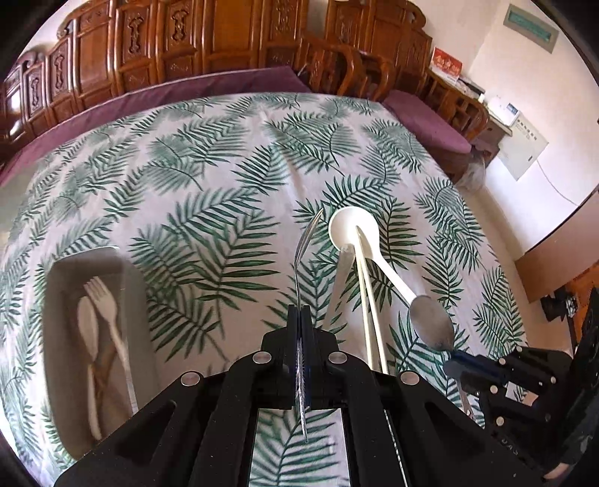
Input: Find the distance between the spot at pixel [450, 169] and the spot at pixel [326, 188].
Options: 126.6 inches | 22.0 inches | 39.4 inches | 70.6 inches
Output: 39.4 inches
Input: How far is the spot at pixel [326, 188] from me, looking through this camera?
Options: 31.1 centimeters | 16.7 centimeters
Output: 31.1 centimeters
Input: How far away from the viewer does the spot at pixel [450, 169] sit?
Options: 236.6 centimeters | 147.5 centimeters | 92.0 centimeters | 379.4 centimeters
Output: 92.0 centimeters
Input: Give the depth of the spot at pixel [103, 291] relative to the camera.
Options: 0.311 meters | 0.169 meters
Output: 0.169 meters
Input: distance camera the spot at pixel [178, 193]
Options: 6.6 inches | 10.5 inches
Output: 10.5 inches
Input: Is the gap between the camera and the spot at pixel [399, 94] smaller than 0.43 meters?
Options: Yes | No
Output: No
